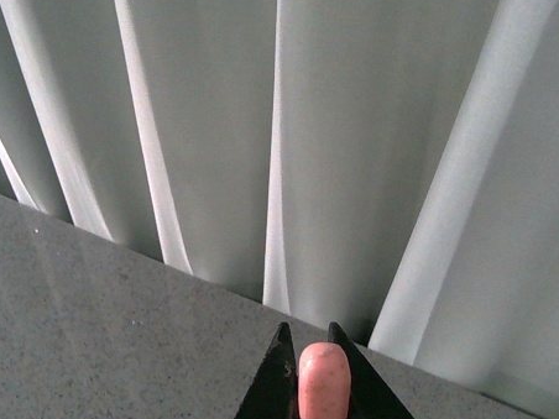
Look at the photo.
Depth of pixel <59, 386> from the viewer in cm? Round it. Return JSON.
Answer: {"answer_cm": 44}
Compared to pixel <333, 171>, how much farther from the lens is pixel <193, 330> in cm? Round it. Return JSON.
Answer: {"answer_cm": 11}
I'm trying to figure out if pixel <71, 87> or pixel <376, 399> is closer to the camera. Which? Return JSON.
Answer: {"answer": "pixel <376, 399>"}
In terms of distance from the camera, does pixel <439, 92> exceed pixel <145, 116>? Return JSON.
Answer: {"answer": false}
